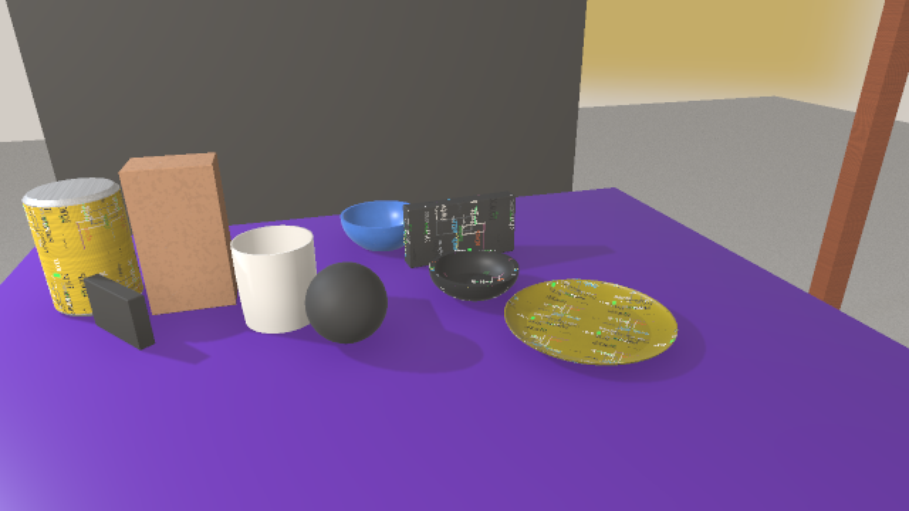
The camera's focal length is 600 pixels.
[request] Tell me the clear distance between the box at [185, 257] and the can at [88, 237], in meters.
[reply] 0.015 m.
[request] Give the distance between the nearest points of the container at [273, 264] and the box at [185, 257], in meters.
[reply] 0.018 m.
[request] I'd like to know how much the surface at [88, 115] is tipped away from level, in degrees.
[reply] 90°.
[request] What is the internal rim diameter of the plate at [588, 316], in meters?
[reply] 0.142 m.
